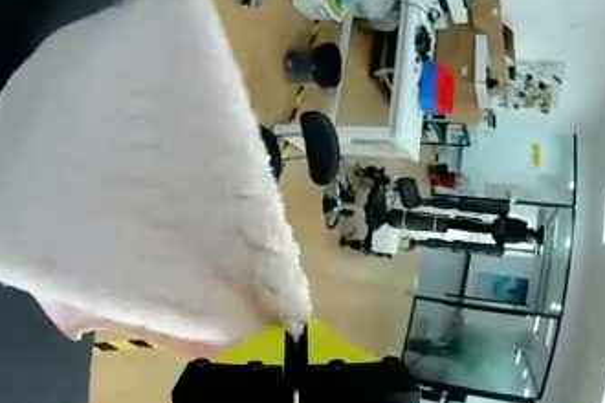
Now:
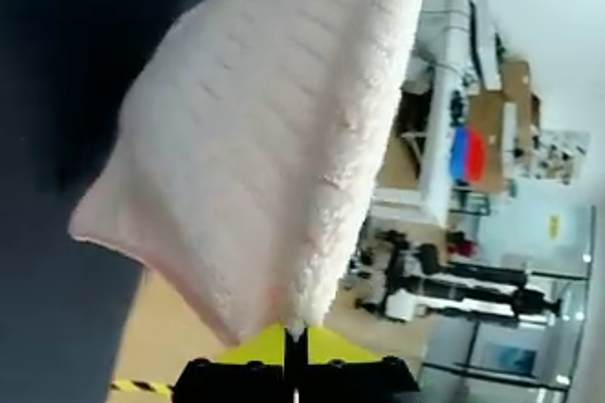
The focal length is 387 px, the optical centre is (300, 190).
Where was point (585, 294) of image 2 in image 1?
[572, 221]
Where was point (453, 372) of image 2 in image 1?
[447, 304]
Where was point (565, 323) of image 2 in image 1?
[554, 250]
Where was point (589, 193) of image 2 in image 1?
[569, 121]
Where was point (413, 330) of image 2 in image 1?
[401, 264]
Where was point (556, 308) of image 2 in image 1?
[539, 236]
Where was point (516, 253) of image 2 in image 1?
[499, 183]
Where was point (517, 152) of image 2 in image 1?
[491, 83]
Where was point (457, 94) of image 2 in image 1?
[423, 29]
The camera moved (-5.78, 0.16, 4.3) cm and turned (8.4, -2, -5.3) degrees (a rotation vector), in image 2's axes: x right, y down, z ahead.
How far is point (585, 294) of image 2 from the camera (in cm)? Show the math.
Same point in image 1: (572, 221)
Lens distortion: too large to triangulate
Estimated depth ≈ 374.7 cm
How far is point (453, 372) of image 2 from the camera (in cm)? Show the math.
Same point in image 1: (447, 304)
Lens distortion: too large to triangulate
Estimated depth ≈ 430.2 cm
